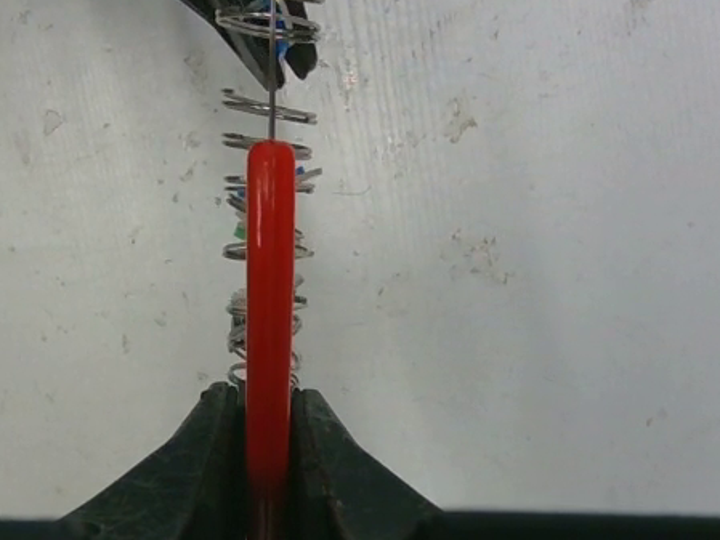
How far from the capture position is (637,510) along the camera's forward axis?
0.389 m

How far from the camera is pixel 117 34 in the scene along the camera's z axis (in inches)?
13.58

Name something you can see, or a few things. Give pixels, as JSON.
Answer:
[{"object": "keyring", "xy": [270, 236]}]

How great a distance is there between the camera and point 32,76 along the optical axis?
345mm

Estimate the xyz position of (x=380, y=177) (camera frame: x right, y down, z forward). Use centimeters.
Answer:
(0.9, -4.7, 36.1)

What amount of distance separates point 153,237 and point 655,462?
29.4cm

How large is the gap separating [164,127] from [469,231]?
16.4 centimetres

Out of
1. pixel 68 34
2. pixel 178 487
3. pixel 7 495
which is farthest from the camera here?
pixel 7 495

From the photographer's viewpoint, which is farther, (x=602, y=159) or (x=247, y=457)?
(x=602, y=159)

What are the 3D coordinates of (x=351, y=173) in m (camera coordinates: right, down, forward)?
(-0.005, -0.048, 0.360)

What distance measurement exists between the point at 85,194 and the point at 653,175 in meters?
0.288

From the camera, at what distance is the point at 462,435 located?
38.0 cm

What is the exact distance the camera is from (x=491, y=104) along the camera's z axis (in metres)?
0.359

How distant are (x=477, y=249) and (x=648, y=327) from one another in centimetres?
9.8

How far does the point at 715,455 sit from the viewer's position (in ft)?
1.272

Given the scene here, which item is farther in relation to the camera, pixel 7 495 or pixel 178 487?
pixel 7 495

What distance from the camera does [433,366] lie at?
37.4 centimetres

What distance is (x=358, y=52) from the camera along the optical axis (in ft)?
1.156
